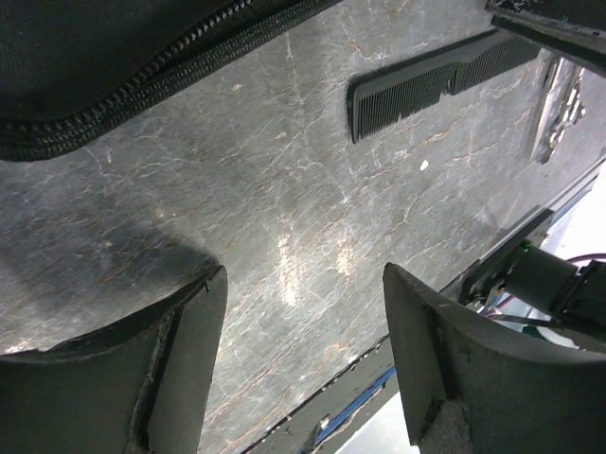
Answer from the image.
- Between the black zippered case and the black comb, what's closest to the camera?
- The black zippered case.
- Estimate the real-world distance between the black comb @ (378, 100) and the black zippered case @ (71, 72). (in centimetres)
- ~12.0 cm.
